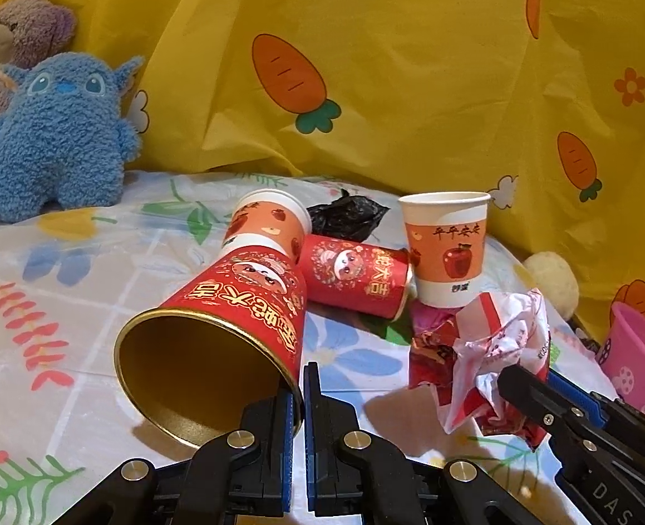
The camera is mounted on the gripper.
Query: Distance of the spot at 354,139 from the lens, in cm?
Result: 46.3cm
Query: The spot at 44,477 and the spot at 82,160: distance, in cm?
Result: 29.3cm
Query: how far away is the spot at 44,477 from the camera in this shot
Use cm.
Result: 9.6cm
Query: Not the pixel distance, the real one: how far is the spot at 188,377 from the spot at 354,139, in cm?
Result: 41.1cm
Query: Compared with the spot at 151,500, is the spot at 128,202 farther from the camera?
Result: yes
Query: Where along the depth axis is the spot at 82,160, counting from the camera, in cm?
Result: 27.0cm
